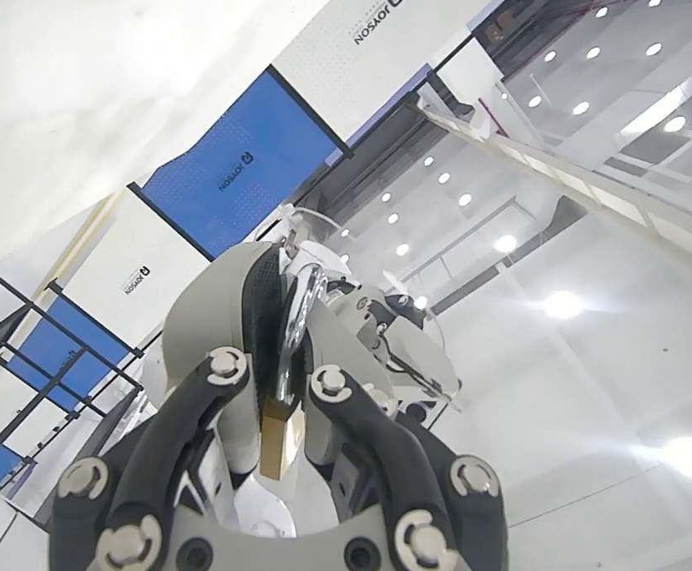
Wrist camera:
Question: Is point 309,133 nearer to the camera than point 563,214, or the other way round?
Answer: point 309,133

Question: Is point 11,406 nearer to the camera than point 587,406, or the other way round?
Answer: point 11,406

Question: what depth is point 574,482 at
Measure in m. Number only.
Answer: 7.07

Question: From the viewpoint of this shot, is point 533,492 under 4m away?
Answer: No.

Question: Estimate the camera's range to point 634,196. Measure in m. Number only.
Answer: 7.54

